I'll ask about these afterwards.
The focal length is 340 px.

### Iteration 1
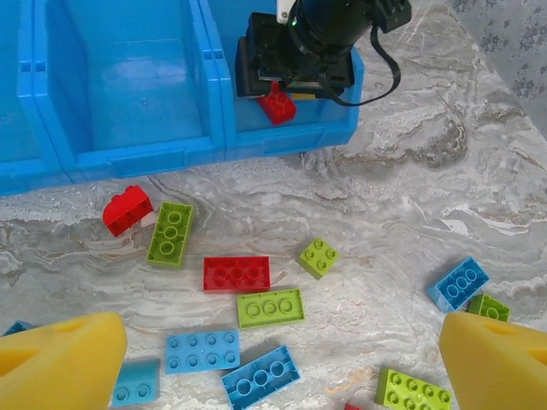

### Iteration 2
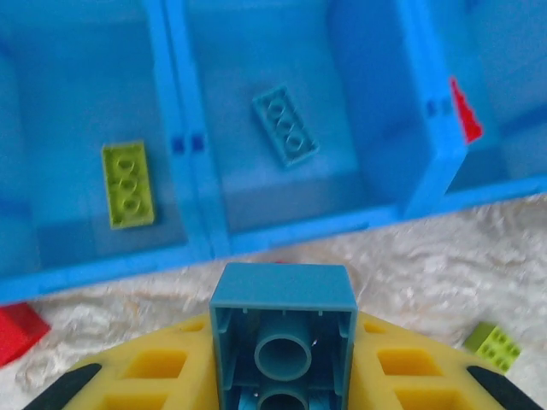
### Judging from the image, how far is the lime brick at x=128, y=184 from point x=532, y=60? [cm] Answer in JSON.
{"value_cm": 35.3}

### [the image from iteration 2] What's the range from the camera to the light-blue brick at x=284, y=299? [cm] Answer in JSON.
{"value_cm": 7.2}

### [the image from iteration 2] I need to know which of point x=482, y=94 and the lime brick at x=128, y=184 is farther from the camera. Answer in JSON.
{"value": "point x=482, y=94"}

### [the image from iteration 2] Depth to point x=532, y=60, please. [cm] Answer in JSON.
{"value_cm": 28.5}

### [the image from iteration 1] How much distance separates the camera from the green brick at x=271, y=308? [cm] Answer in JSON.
{"value_cm": 32.8}

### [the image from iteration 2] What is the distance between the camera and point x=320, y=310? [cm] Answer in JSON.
{"value_cm": 7.1}

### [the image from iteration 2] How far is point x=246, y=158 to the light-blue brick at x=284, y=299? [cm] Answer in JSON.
{"value_cm": 23.2}

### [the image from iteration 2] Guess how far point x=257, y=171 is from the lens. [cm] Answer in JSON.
{"value_cm": 29.5}

